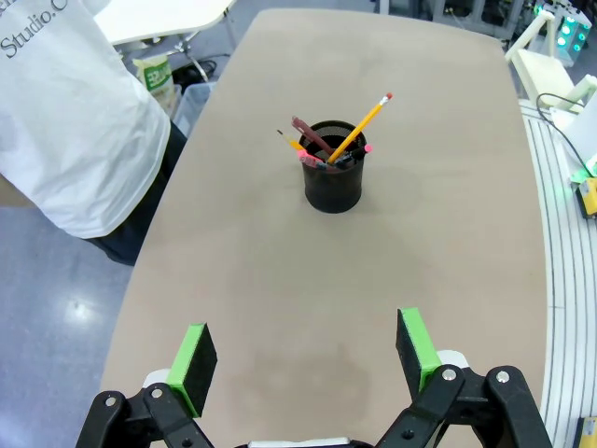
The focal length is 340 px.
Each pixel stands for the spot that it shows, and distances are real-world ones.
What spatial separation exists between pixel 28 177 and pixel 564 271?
1.02m

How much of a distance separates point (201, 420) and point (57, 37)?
60.5 cm

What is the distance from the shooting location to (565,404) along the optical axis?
417 millimetres

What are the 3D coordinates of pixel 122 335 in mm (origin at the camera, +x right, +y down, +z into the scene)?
(-255, 150, 421)

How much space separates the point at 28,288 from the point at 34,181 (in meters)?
1.63

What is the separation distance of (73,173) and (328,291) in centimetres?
48.0

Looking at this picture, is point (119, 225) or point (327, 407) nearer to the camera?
point (327, 407)

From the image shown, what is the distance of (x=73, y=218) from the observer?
565 millimetres

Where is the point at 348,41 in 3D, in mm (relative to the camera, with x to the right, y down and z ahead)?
(101, -402, 641)

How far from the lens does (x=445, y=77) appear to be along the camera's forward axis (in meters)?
0.58

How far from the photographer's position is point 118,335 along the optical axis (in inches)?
16.57

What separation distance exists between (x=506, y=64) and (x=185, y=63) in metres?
2.06

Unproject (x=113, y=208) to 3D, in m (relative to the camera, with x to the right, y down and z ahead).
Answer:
(-0.377, -0.043, 0.607)

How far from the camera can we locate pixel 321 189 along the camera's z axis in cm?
42.5

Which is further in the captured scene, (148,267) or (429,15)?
(429,15)

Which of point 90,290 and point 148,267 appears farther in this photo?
point 90,290

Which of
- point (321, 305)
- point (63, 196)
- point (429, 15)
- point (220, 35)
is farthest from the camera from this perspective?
point (220, 35)

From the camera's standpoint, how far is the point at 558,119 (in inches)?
26.22

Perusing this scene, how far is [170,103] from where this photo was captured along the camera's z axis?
1660 mm

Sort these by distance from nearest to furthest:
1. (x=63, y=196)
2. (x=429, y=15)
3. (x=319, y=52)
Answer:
(x=63, y=196) → (x=319, y=52) → (x=429, y=15)

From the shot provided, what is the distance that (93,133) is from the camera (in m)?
0.50

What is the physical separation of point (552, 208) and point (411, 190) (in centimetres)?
38.8

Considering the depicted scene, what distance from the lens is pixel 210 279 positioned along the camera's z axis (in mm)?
447
